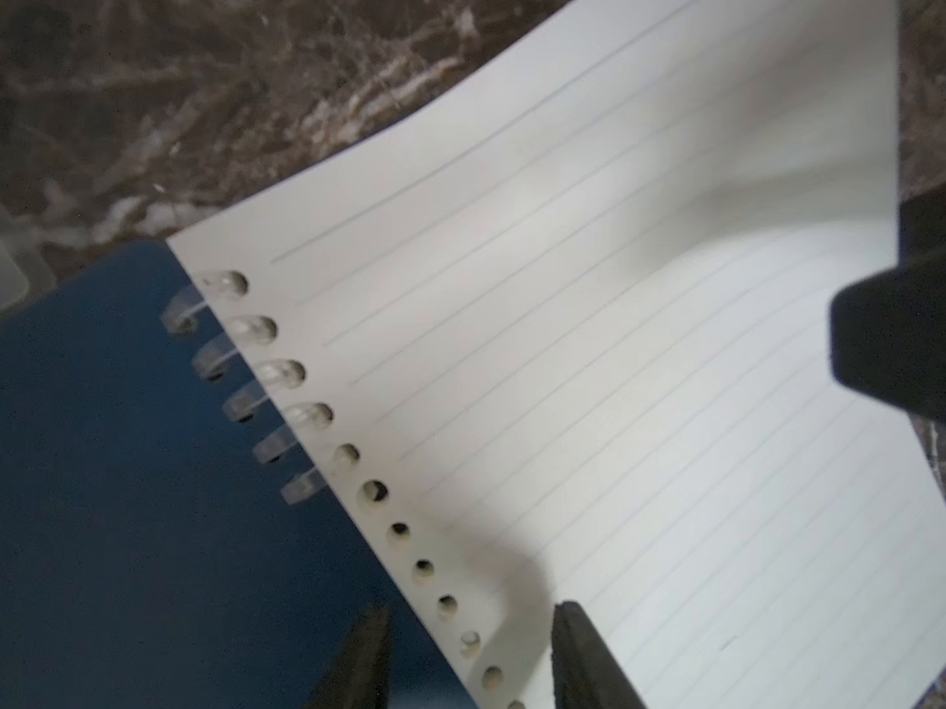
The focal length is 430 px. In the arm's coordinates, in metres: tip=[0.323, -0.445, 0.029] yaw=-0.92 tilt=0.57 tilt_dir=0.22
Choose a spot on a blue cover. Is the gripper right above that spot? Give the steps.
Blue cover: at (109, 610)
Where the gripper would land: (465, 616)
Offset right in the image ~ -0.073 m
Offset up in the image ~ 0.008 m
Image right, in the arm's axes = (cos(yaw), sin(yaw)) = (cos(-0.92), sin(-0.92)) = (0.606, -0.796)
Image up, in the arm's axes = (-sin(yaw), cos(yaw)) = (0.796, 0.606)
Move = offset right * image right + offset up * image up = -0.073 * (0.606, -0.796) + 0.008 * (0.796, 0.606) = (-0.038, 0.063) m
Target = tip + move = (0.323, -0.445) + (-0.038, 0.063) = (0.285, -0.382) m
Distance to move = sqrt((-0.038)**2 + 0.063**2) = 0.074 m
Lined up (within 0.02 m)? 0.074 >= 0.02, so no
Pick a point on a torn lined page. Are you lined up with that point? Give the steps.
Torn lined page: at (545, 284)
Where the gripper would land: (465, 616)
Offset right in the image ~ 0.017 m
Offset up in the image ~ 0.072 m
Image right, in the arm's axes = (cos(yaw), sin(yaw)) = (cos(-0.92), sin(-0.92)) = (0.606, -0.796)
Image up, in the arm's axes = (-sin(yaw), cos(yaw)) = (0.796, 0.606)
Move = offset right * image right + offset up * image up = 0.017 * (0.606, -0.796) + 0.072 * (0.796, 0.606) = (0.068, 0.030) m
Target = tip + move = (0.323, -0.445) + (0.068, 0.030) = (0.391, -0.415) m
Distance to move = sqrt(0.068**2 + 0.030**2) = 0.074 m
Lined up (within 0.02 m)? 0.074 >= 0.02, so no
